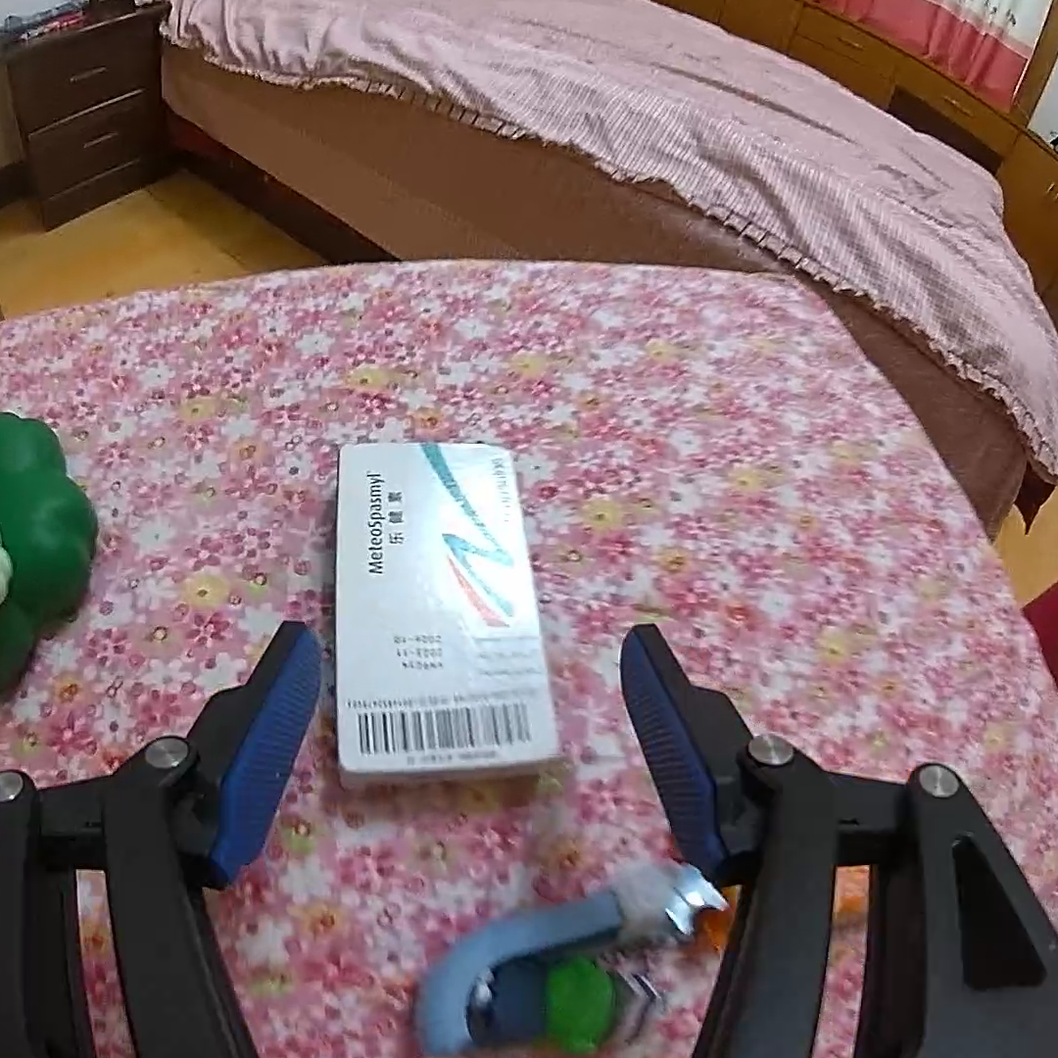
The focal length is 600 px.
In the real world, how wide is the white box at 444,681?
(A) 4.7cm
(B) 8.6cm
(A)
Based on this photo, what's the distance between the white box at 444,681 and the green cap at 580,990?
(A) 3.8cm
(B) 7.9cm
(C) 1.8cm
(B)
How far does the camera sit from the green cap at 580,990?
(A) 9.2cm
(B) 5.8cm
(A)
